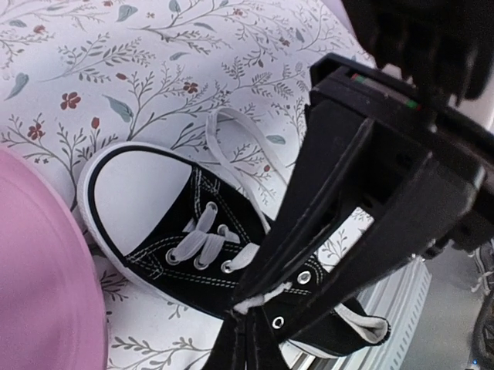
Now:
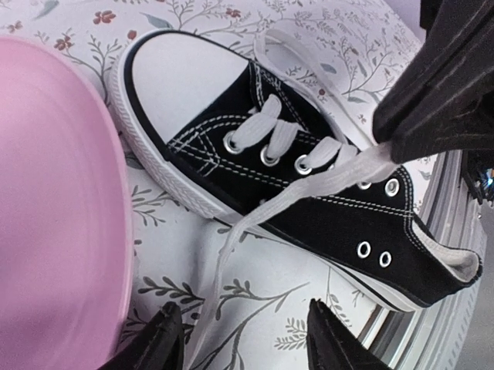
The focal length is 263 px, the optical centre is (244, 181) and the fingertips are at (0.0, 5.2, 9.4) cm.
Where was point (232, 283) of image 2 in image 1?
[179, 340]
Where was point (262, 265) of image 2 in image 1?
[201, 326]
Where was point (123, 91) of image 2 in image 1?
[87, 208]
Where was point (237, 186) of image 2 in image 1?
[177, 284]
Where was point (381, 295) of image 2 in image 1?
[303, 347]
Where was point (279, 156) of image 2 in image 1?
[208, 263]
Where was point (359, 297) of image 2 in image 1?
[286, 345]
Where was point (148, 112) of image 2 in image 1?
[110, 233]
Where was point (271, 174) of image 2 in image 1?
[202, 275]
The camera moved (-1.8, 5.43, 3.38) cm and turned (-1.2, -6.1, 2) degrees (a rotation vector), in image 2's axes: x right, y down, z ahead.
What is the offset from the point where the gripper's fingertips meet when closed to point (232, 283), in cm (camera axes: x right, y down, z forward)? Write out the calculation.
Same point in image 1: (179, 340)
Lens distortion: too large to triangulate
Depth by eye ≈ 12.3 cm
Right of the camera ≈ -0.6 cm
Down from the camera ≈ 5.1 cm
From the fingertips = (right, down, depth) - fingertips = (-0.6, 5.1, 12.3) - (0.0, 5.2, 9.4) = (-0.6, -0.1, 2.9) cm
Would the fingertips close on that exact spot? no
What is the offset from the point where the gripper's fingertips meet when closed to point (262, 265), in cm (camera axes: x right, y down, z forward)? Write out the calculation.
Same point in image 1: (201, 326)
Lens distortion: too large to triangulate
Depth by eye ≈ 13.2 cm
Right of the camera ≈ 0.9 cm
Down from the camera ≈ 4.4 cm
From the fingertips = (right, down, depth) - fingertips = (0.9, 4.4, 13.2) - (0.0, 5.2, 9.4) = (0.9, -0.8, 3.8) cm
Would the fingertips close on that exact spot? no
